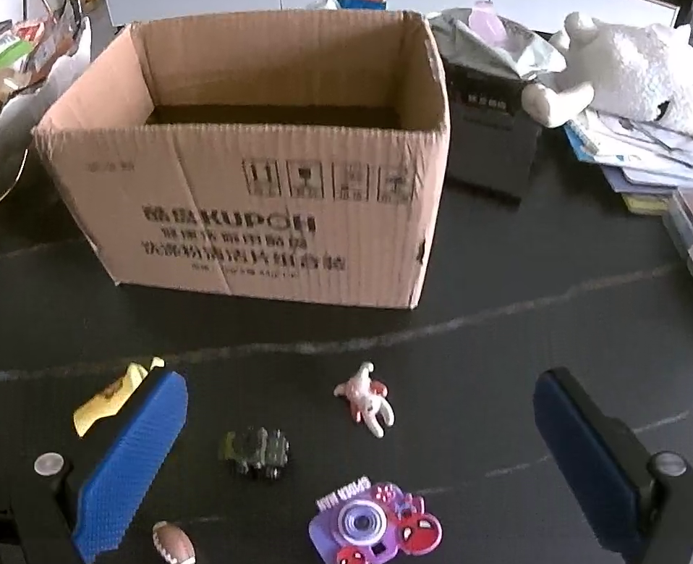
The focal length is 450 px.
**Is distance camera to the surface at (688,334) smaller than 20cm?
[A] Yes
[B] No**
[B] No

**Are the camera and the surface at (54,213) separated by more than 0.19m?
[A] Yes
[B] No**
[A] Yes

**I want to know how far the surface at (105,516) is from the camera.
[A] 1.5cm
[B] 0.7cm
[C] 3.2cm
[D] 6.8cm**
[D] 6.8cm

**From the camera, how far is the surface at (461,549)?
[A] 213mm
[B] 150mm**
[A] 213mm

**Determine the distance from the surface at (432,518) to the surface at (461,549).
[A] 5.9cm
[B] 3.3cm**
[B] 3.3cm

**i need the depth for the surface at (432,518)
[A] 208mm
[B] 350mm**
[A] 208mm

